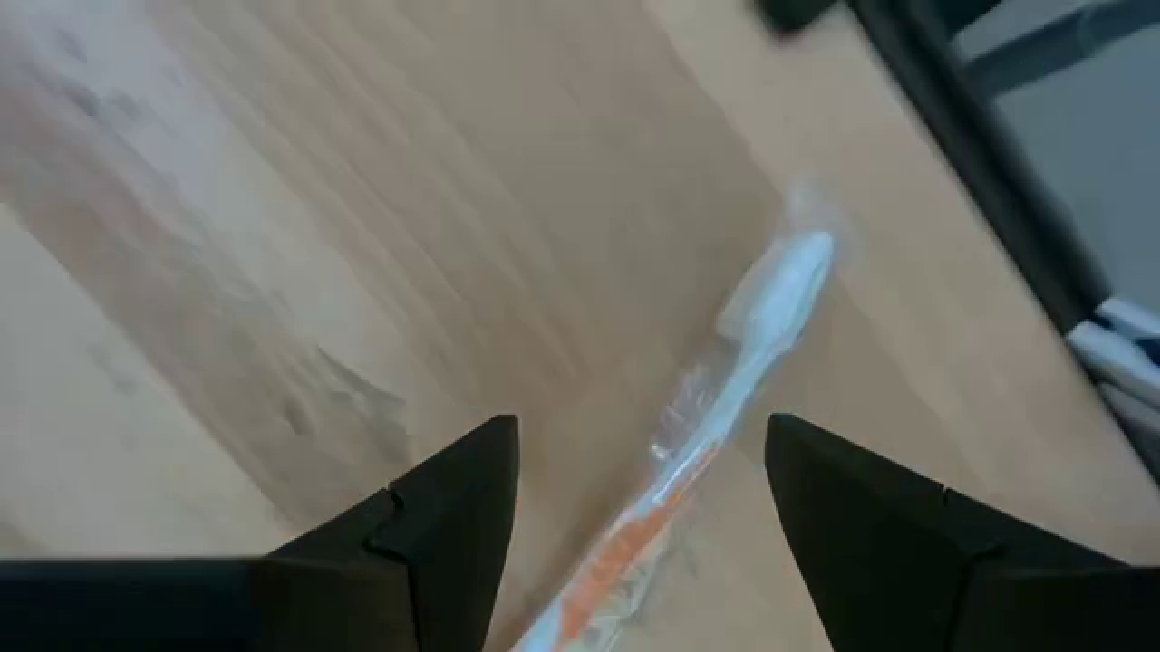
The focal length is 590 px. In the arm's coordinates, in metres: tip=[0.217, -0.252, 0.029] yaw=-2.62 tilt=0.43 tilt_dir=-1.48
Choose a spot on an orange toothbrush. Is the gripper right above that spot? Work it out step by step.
Orange toothbrush: pixel (725, 390)
Where the gripper would land: (605, 417)
Gap right in the image ~ 0.028 m
Gap up in the image ~ 0.007 m
Image right, in the arm's axes = (cos(yaw), sin(yaw)) = (cos(-2.62), sin(-2.62)) = (-0.867, -0.498)
Image up, in the arm's axes = (-sin(yaw), cos(yaw)) = (0.498, -0.867)
Move = gap right * image right + gap up * image up = 0.028 * (-0.867, -0.498) + 0.007 * (0.498, -0.867) = (-0.021, -0.020) m
New position = tip + move = (0.217, -0.252) + (-0.021, -0.020) = (0.196, -0.272) m
Distance to move = sqrt((-0.021)**2 + (-0.020)**2) = 0.029 m
Lined up (within 0.02 m)? 0.029 >= 0.02, so no
